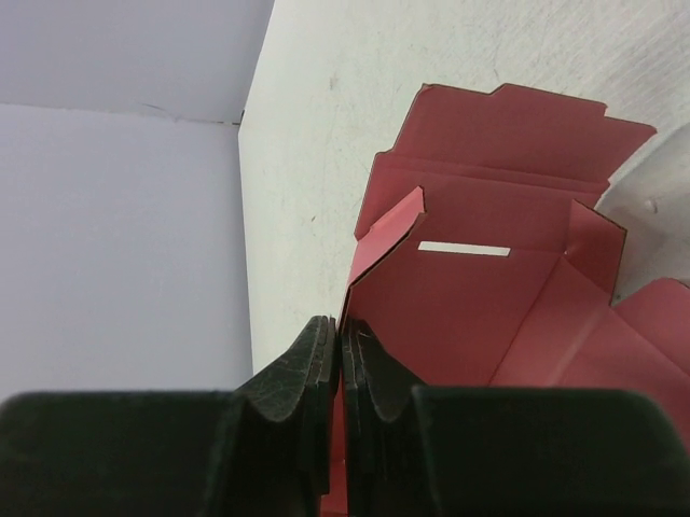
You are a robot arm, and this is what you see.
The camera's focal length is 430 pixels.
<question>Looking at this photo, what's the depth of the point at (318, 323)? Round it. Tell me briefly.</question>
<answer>Roughly 5 inches from the viewpoint.</answer>
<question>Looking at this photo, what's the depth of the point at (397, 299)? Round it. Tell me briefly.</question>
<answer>Roughly 6 inches from the viewpoint.</answer>
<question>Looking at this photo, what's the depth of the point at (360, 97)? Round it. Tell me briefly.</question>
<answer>Roughly 13 inches from the viewpoint.</answer>
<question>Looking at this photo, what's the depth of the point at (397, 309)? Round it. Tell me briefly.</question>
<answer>Roughly 6 inches from the viewpoint.</answer>
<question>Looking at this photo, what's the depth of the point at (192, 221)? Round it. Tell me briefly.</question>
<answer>Roughly 32 inches from the viewpoint.</answer>
